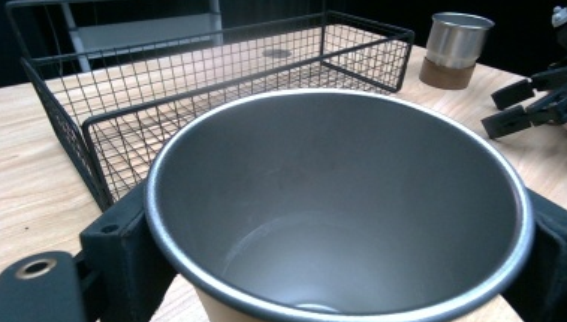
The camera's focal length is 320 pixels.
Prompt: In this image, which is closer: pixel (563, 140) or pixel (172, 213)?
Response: pixel (172, 213)

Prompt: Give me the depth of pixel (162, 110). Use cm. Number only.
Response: 37.5

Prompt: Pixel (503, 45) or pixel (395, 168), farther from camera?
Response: pixel (503, 45)

